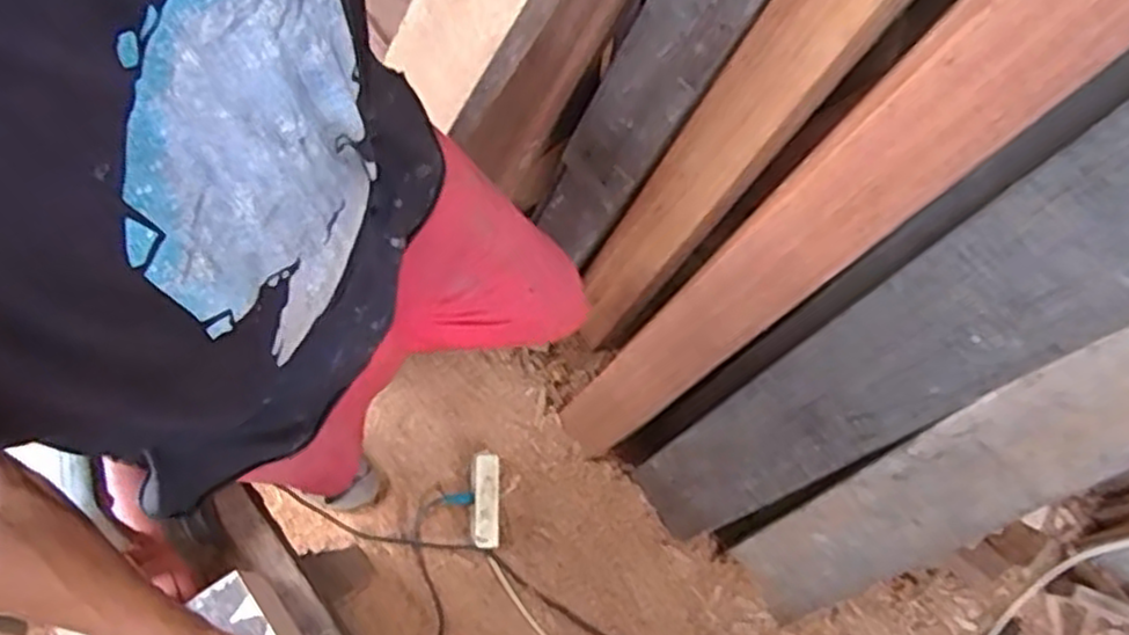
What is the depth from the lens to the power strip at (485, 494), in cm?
145.0
